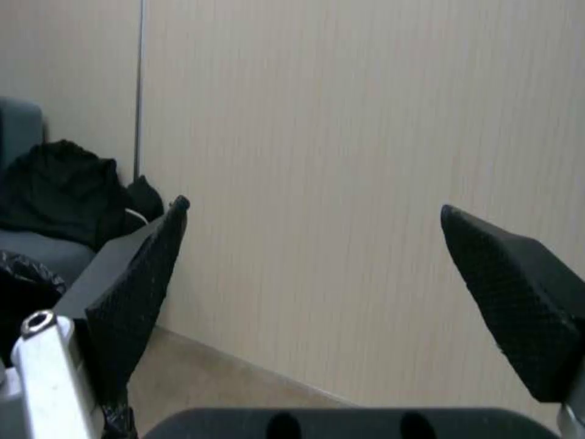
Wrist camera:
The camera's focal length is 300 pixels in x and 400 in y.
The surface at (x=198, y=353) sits 0.954 metres from the camera.
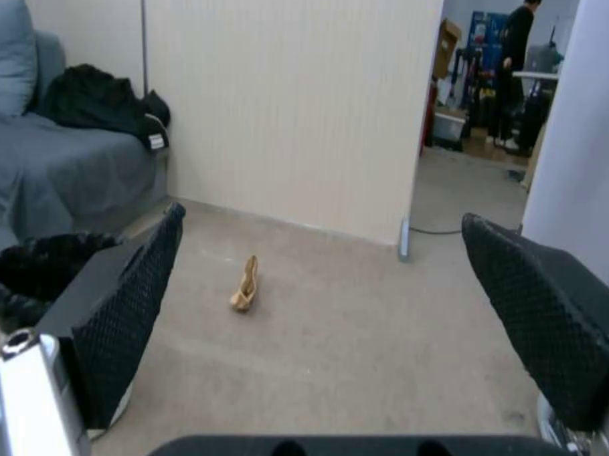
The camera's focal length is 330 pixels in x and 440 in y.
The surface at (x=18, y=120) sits 1.268 metres from the camera.
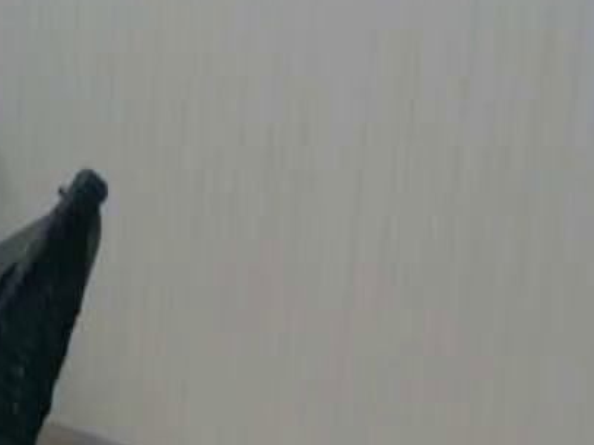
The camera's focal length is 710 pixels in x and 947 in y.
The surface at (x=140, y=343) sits 1.166 metres from the camera.
